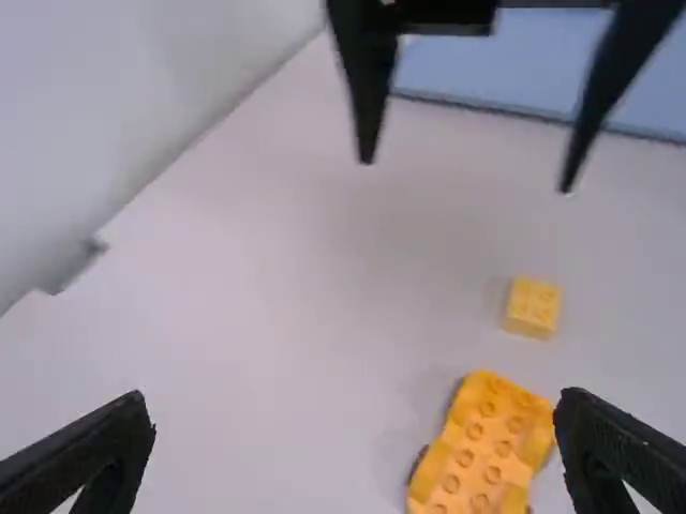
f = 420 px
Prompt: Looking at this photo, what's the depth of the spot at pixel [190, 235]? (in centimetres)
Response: It's roughly 39.8 centimetres from the lens.

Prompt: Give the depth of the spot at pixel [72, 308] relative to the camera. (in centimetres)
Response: Depth: 35.6 centimetres.

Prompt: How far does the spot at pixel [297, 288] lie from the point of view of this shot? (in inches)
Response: The spot at pixel [297, 288] sits about 13.6 inches away.

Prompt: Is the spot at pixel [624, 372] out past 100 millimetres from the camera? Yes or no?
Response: yes

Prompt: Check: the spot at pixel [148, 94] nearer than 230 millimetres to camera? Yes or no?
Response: no

